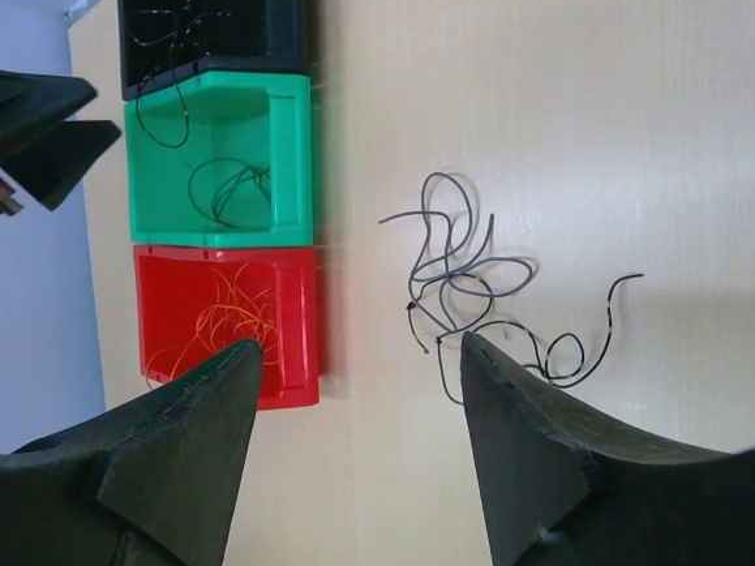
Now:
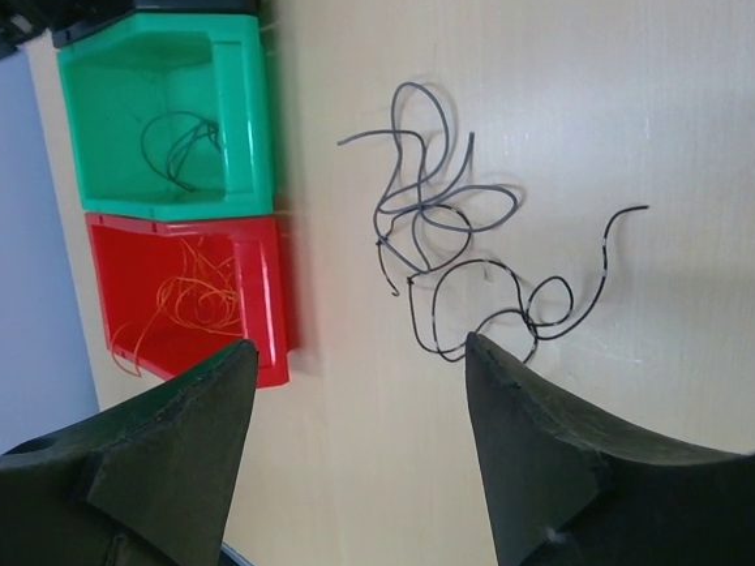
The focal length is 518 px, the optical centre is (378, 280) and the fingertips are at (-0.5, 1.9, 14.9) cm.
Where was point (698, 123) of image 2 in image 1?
[679, 208]
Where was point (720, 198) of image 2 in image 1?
[701, 269]
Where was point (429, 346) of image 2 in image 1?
[457, 398]
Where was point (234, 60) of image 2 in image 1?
[287, 111]
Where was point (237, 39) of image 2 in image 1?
[292, 95]
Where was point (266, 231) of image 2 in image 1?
[307, 260]
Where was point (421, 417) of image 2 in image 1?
[448, 464]
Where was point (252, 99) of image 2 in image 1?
[301, 144]
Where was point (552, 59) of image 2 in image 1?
[558, 155]
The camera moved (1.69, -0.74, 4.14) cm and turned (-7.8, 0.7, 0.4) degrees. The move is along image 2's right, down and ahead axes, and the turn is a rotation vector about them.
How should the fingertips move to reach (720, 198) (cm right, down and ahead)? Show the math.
Same point in image 1: (701, 269)
Lens distortion: small
Without the rotation = (701, 269) rotated by (7.8, -0.7, -0.4) degrees = (696, 196)
Shift in x = 696 - 720 = -24 px
Pixels from centre = 696 - 378 = 318 px
Depth = (focal length × move right - pixels from centre × move ahead) / shift = (518 × 1.69 - 318 × 4.14) / (-24) = (875.42 - 1316.52) / (-24) = -441.1 / (-24) = 18.4 cm
Right of the camera ≈ 12.3 cm
Down from the camera ≈ -3.0 cm
Offset = (right, down, depth) - fingertips = (12.3, -3.0, 18.4) - (-0.5, 1.9, 14.9) = (12.8, -4.9, 3.5) cm
Would closing now pinch that exact spot? no
